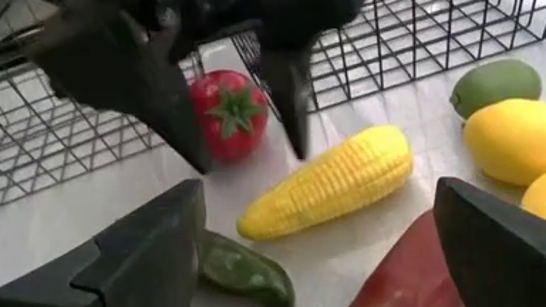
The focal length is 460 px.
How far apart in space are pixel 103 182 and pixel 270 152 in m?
0.154

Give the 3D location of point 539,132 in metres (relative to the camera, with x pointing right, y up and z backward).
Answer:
(0.150, 0.012, -0.258)

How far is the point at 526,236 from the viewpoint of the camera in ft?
0.247

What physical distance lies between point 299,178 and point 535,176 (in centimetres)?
13.8

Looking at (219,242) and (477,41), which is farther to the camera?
(477,41)

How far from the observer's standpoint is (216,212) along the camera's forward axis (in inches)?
13.65

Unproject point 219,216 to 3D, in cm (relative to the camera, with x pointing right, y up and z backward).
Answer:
(-3.9, -4.6, -34.2)

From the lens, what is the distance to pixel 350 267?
0.920ft

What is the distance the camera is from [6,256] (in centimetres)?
37.3

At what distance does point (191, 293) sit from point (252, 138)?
0.858ft

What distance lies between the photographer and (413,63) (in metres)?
0.389

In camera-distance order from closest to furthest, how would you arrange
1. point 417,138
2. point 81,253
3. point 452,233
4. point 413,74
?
point 81,253, point 452,233, point 417,138, point 413,74

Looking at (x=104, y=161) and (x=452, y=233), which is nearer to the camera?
(x=452, y=233)

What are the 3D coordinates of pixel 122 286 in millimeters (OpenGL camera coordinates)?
(-21, -19, -66)

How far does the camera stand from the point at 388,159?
0.941 ft

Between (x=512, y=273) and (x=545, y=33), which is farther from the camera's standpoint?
(x=545, y=33)

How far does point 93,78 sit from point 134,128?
27.2 centimetres

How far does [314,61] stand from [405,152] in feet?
0.645

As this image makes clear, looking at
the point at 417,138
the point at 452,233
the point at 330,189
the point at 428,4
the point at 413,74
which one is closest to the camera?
the point at 452,233

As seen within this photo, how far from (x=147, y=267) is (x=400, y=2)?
0.506 m

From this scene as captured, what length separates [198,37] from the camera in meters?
0.228

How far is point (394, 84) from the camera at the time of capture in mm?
397

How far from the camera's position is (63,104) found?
0.547m
